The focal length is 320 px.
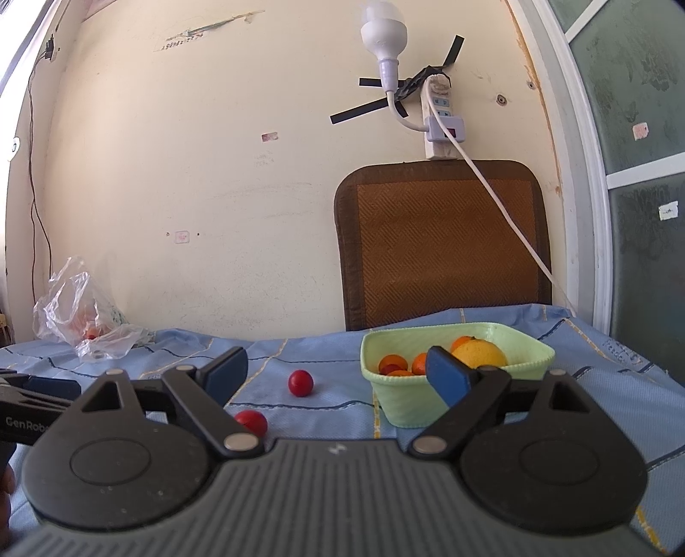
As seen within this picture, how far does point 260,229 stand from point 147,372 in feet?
1.050

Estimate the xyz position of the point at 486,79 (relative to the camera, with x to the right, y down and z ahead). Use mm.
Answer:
(301, -391, 496)

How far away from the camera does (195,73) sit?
564 millimetres

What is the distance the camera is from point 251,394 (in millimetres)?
333

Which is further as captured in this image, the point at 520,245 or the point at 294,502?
the point at 520,245

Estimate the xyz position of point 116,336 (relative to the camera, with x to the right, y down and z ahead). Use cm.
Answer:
(-33.1, 9.2, 39.8)

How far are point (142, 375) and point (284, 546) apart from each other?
1.427 ft

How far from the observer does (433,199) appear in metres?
0.501

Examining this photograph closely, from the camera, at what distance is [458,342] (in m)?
0.350

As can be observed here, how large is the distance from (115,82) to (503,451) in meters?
0.993

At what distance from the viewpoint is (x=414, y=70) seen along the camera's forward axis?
513mm

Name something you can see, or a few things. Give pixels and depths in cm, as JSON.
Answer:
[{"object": "blue-clothed table", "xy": [600, 386], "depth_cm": 22.3}]

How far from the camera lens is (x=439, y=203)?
502mm

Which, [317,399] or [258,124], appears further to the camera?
[258,124]

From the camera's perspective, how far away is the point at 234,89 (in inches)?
21.92

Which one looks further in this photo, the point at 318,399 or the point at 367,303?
the point at 367,303

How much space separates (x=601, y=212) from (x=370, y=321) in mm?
445

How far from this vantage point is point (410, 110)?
0.522 m
